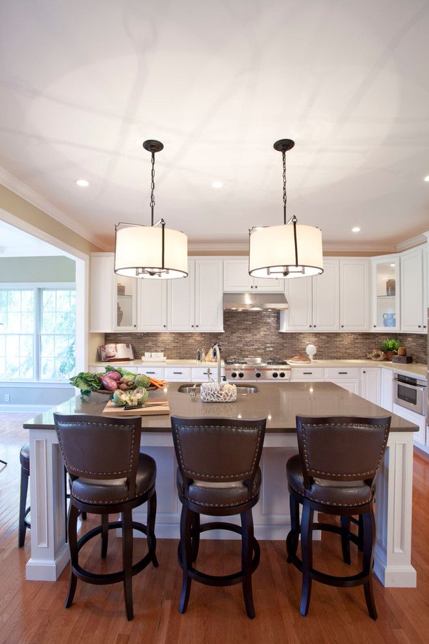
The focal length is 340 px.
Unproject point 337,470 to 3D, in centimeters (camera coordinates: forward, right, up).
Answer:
(162, 58, -70)

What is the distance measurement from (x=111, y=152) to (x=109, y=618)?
2.85 metres

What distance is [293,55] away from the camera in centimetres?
163

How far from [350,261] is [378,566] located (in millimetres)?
4085

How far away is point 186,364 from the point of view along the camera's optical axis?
4836 millimetres

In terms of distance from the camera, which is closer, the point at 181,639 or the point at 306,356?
the point at 181,639

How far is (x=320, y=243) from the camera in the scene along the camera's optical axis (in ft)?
6.98

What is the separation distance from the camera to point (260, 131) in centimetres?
226

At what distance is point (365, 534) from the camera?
1734 millimetres

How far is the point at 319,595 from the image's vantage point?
1845 mm

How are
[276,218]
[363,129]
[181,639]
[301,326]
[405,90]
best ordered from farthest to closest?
1. [301,326]
2. [276,218]
3. [363,129]
4. [405,90]
5. [181,639]

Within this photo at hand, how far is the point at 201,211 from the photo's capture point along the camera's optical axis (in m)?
3.87

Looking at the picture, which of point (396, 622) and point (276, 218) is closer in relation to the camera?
point (396, 622)

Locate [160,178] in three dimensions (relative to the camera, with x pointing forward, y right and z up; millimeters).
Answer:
(2994, -467, 1247)

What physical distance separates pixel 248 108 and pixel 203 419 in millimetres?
1783

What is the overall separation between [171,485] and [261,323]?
3.48m

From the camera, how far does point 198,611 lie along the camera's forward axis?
1735mm

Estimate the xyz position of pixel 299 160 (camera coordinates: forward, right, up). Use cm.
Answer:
(266, 65, 125)

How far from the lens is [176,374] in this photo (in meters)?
4.83

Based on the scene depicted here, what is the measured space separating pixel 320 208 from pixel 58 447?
10.9ft

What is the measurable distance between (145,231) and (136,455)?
4.03 feet

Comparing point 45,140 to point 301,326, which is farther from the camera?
point 301,326

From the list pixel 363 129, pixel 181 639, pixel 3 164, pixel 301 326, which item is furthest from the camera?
pixel 301 326
